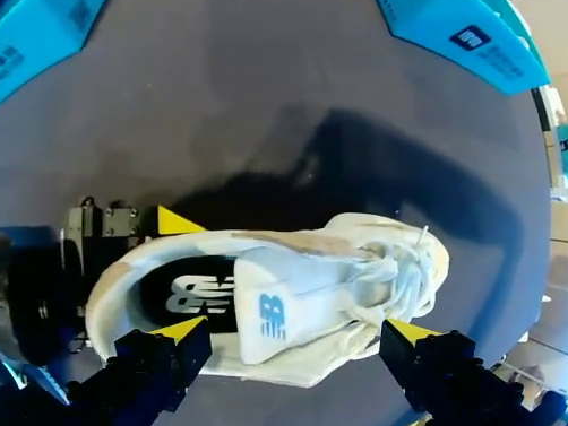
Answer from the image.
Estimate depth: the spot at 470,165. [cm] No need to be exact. Roughly 26 cm.
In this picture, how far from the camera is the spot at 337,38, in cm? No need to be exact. Roughly 22 cm.
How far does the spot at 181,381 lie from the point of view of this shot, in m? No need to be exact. Roughly 0.07 m.
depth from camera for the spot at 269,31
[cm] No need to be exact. Roughly 21 cm.
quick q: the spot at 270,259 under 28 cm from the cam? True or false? True.
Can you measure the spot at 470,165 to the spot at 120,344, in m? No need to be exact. Roughly 0.41 m.
